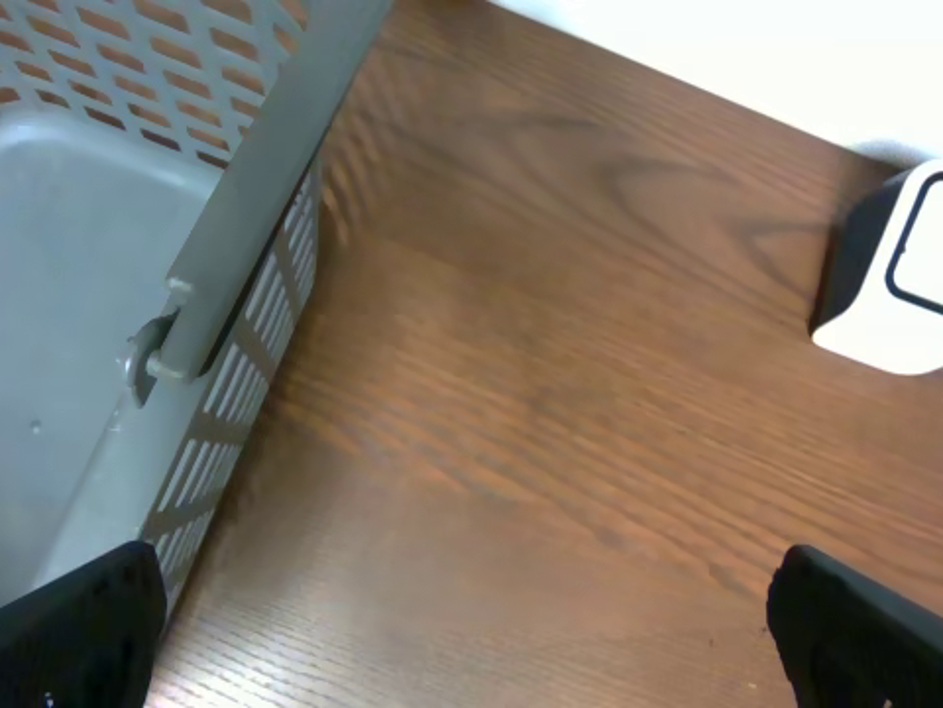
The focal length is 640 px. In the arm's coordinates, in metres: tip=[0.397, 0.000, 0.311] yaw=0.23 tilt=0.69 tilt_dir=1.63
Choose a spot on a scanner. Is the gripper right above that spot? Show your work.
Scanner: pixel (920, 270)
Going straight down, the gripper lands at: (387, 518)
Offset right in the picture: about 0.330 m
Offset up in the picture: about 0.158 m
Picture right, in the arm's axes = (cos(yaw), sin(yaw)) = (cos(0.23), sin(0.23)) = (0.974, 0.228)
Picture up, in the arm's axes = (-sin(yaw), cos(yaw)) = (-0.228, 0.974)
Move = offset right * picture right + offset up * picture up = 0.330 * (0.974, 0.228) + 0.158 * (-0.228, 0.974) = (0.285, 0.229) m
Target = tip + move = (0.397, 0.000) + (0.285, 0.229) = (0.682, 0.229) m
Distance to move = sqrt(0.285^2 + 0.229^2) = 0.366 m
Lined up (within 0.02 m)? 0.366 >= 0.02, so no
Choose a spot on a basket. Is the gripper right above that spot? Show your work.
Basket: pixel (28, 258)
Going straight down, the gripper lands at: (387, 518)
Offset right in the picture: about -0.229 m
Offset up in the picture: about 0.155 m
Picture right, in the arm's axes = (cos(yaw), sin(yaw)) = (cos(0.23), sin(0.23)) = (0.974, 0.228)
Picture up, in the arm's axes = (-sin(yaw), cos(yaw)) = (-0.228, 0.974)
Move = offset right * picture right + offset up * picture up = -0.229 * (0.974, 0.228) + 0.155 * (-0.228, 0.974) = (-0.258, 0.099) m
Target = tip + move = (0.397, 0.000) + (-0.258, 0.099) = (0.139, 0.099) m
Distance to move = sqrt((-0.258)^2 + 0.099^2) = 0.276 m
Lined up (within 0.02 m)? 0.276 >= 0.02, so no
